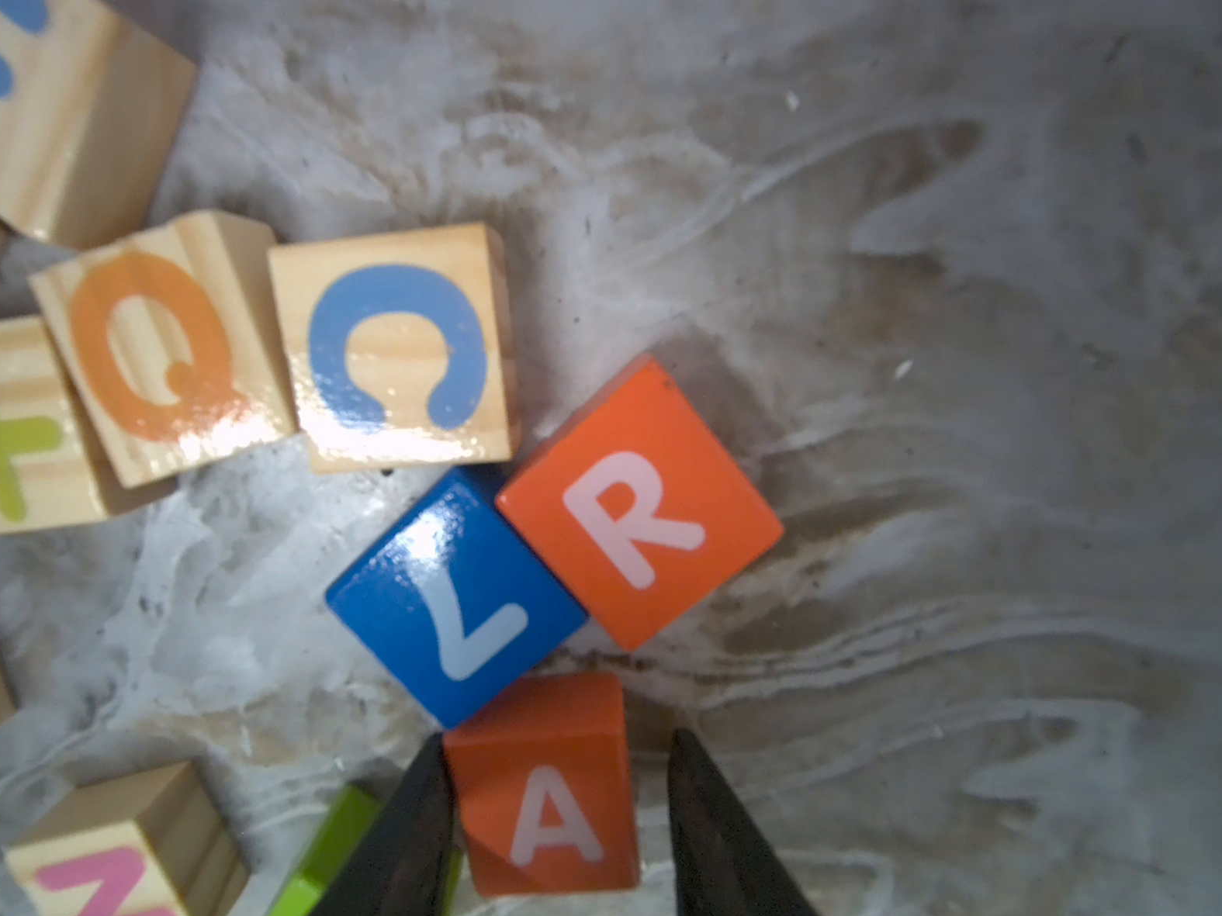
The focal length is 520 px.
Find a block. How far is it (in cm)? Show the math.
Pixel: (553, 807)
Edge pixels: (457, 794), (631, 777)
Apparent span = √((631 - 457)² + (794 - 777)²) = 175 px
True span ≈ 2.9 cm
Depth = focal length · true span / apparent span = 520 · 2.9 / 175 = 8.6 cm
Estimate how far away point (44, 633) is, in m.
0.102
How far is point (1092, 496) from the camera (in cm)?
8.3
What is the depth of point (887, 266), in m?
0.077
